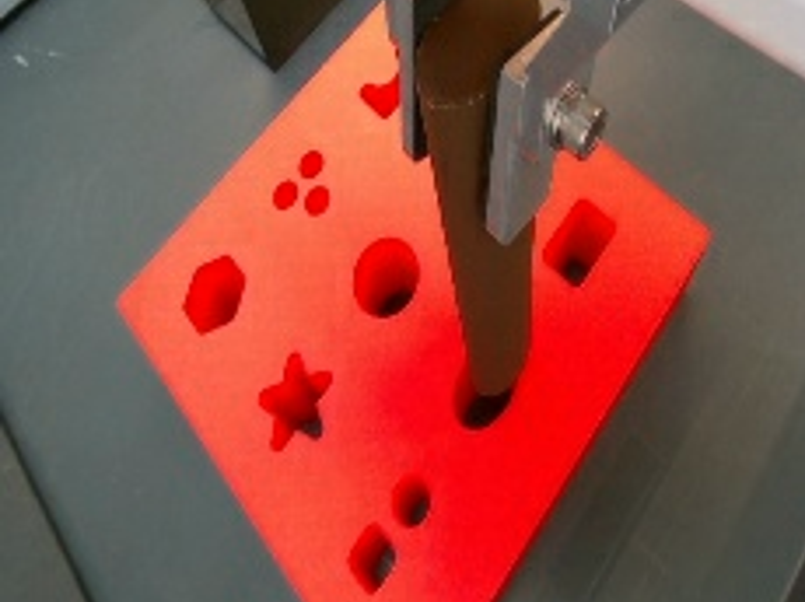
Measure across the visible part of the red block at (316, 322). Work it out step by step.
Real span ≈ 23.5 cm
Endpoints: (176, 235), (568, 478)
Span in pixels = sqrt((568 - 176)^2 + (478 - 235)^2) = 461 px
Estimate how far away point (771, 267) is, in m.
0.316
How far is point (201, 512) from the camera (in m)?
0.307
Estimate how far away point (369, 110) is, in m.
0.327
